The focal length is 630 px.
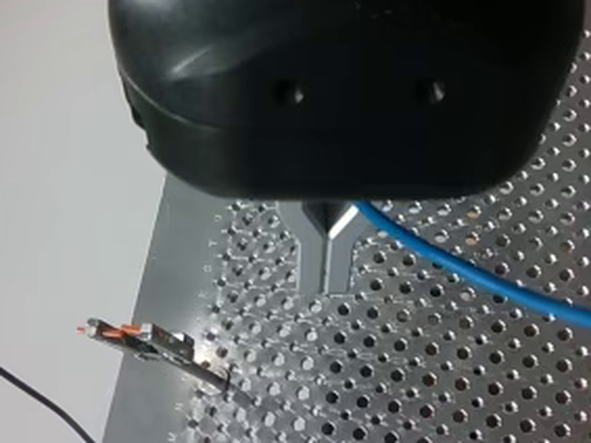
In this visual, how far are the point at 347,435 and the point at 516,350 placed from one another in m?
0.12

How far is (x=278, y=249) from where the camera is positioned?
17.93 inches

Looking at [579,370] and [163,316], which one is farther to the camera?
[163,316]

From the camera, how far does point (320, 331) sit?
0.43 meters

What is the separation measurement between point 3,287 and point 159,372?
154mm

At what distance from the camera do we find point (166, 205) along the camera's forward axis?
484 millimetres

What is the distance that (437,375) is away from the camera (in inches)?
16.03

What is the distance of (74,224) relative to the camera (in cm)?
49.6

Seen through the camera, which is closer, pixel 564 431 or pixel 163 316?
pixel 564 431

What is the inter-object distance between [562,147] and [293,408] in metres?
0.26

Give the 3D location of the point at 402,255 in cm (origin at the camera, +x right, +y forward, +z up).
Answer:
(7.4, 44.0, -2.4)

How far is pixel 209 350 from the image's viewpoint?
436 mm

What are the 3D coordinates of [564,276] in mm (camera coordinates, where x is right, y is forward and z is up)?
(177, 423, -37)

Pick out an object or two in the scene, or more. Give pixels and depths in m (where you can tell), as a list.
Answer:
- blue cable (516,291)
- clip post (140,341): 0.302 m

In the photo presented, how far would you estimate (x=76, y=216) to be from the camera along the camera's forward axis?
498 millimetres

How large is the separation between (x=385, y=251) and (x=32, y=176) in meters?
0.30

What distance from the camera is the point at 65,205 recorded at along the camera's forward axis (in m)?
0.50

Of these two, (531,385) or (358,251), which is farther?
(358,251)
